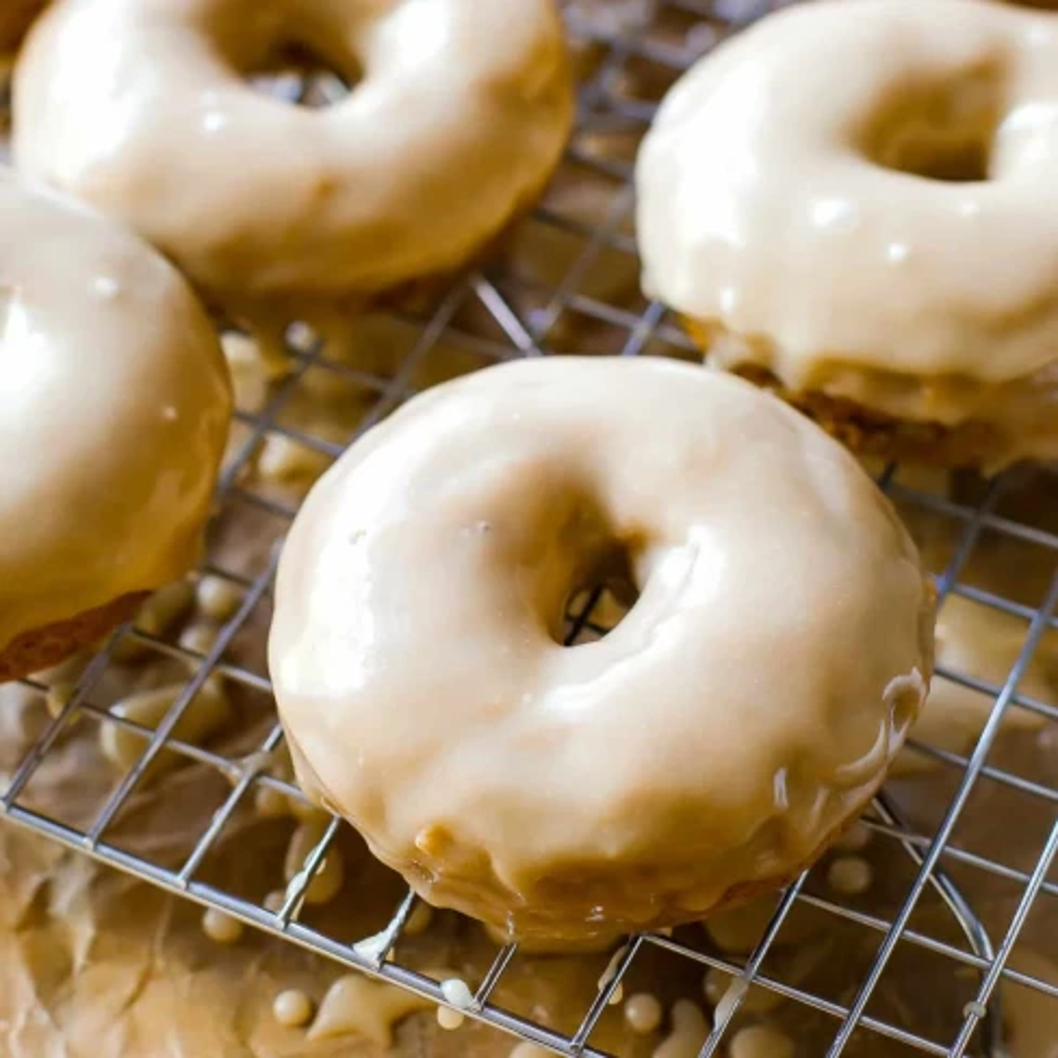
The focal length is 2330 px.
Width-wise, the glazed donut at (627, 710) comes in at 84 mm.
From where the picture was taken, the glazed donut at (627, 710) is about 290 mm away.
